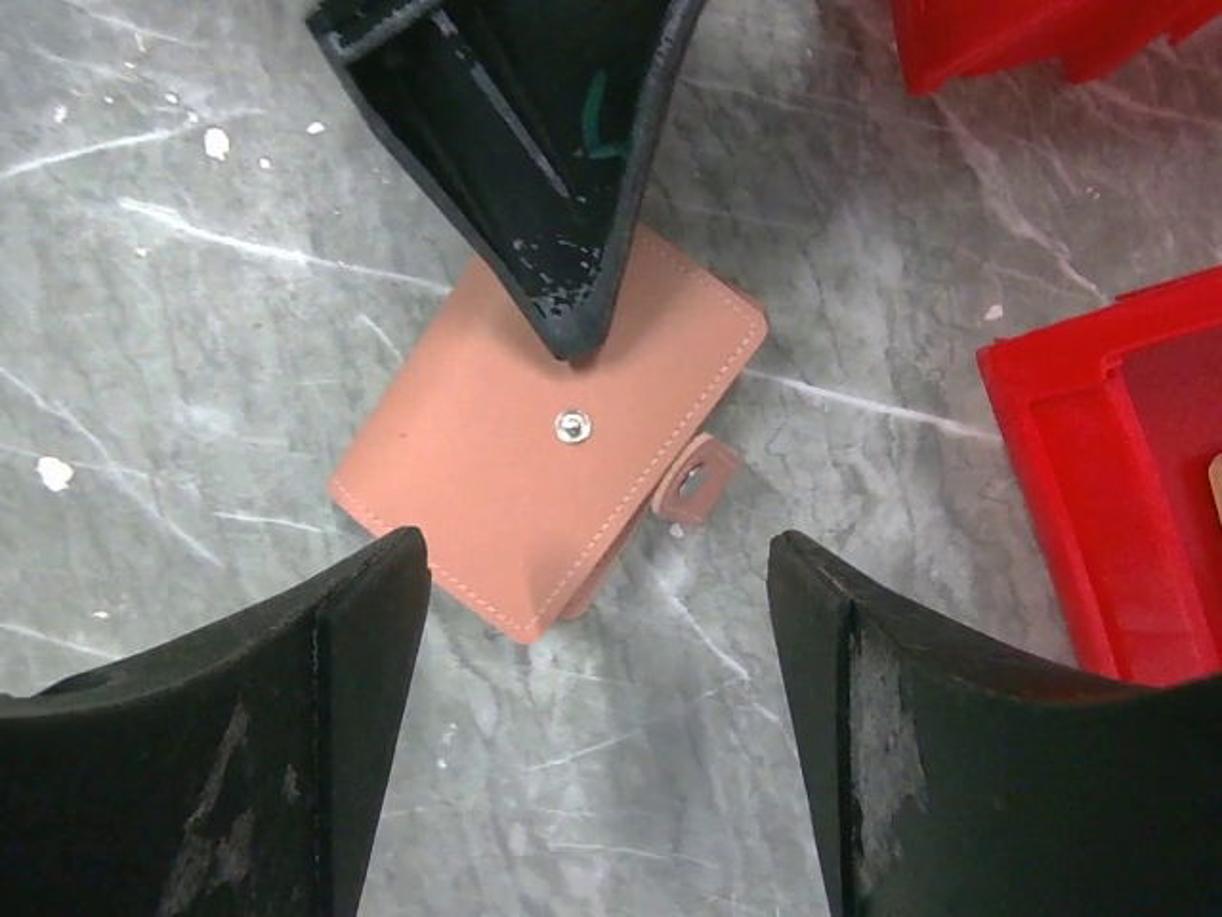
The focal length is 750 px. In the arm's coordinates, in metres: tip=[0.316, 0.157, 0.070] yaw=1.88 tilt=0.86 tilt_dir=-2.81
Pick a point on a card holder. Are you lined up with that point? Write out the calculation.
Card holder: at (527, 463)
Going straight down, the gripper lands at: (617, 516)
Offset right in the picture ~ -0.023 m
Offset up in the picture ~ 0.013 m
Picture right, in the arm's axes = (cos(yaw), sin(yaw)) = (cos(1.88), sin(1.88)) = (-0.304, 0.953)
Picture up, in the arm's axes = (-sin(yaw), cos(yaw)) = (-0.953, -0.304)
Move = offset right * picture right + offset up * picture up = -0.023 * (-0.304, 0.953) + 0.013 * (-0.953, -0.304) = (-0.005, -0.026) m
Target = tip + move = (0.316, 0.157) + (-0.005, -0.026) = (0.311, 0.131) m
Distance to move = sqrt((-0.005)**2 + (-0.026)**2) = 0.026 m
Lined up (within 0.02 m)? 0.026 >= 0.02, so no
